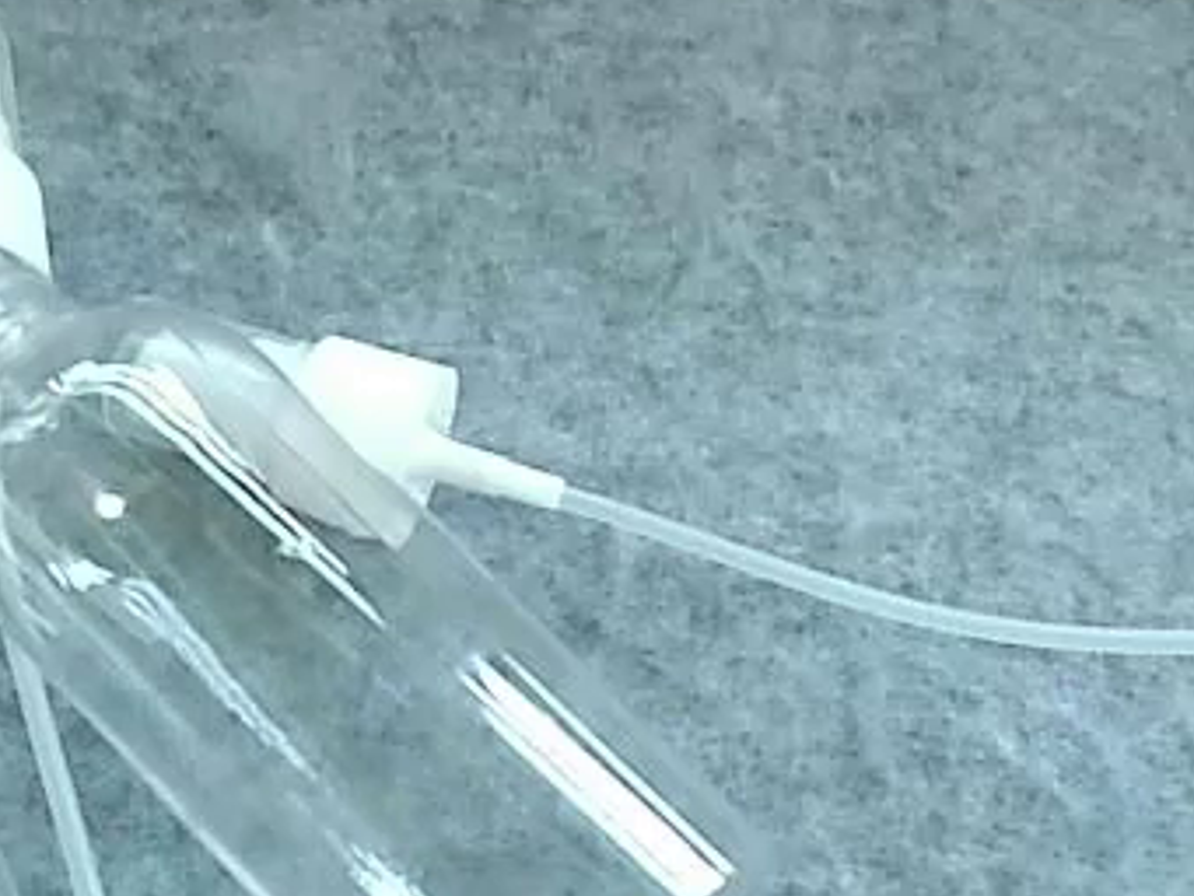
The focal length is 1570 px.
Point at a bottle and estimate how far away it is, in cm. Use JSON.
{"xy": [292, 649], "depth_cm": 19.3}
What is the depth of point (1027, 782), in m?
0.201
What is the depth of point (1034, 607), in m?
0.215
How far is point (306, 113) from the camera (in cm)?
23.5
